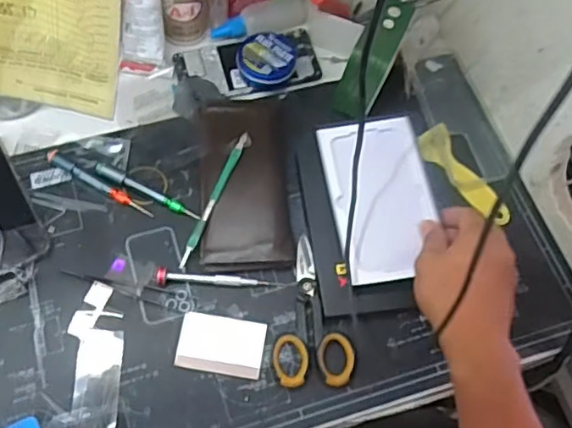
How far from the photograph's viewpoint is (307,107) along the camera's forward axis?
0.646 metres

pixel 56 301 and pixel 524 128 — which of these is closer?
pixel 56 301

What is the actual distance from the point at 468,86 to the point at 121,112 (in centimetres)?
38.0

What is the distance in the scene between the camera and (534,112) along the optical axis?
580mm

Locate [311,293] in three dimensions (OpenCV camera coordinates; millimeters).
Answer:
(23, 73, 546)

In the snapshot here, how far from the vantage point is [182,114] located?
24.66 inches

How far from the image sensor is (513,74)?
1.983ft

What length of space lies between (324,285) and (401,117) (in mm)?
194

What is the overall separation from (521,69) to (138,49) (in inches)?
15.16

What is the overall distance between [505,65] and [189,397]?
0.444m

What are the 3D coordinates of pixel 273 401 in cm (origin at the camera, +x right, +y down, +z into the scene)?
(-1.1, 16.1, 51.6)

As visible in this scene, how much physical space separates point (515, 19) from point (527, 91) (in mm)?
71

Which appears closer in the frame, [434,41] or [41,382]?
[41,382]

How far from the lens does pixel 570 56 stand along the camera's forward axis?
1.720 feet

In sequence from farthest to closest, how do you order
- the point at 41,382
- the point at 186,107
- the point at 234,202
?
the point at 186,107
the point at 234,202
the point at 41,382

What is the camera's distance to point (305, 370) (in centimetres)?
51.9

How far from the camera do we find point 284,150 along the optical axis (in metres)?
0.622

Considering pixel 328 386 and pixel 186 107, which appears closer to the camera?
pixel 328 386

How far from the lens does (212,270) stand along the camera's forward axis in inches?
21.81

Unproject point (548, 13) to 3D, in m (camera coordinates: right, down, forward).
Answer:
(0.232, -0.178, 0.543)

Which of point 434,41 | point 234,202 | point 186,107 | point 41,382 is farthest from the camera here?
point 434,41

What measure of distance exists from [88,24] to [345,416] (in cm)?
39.5

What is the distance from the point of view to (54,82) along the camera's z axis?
283 mm
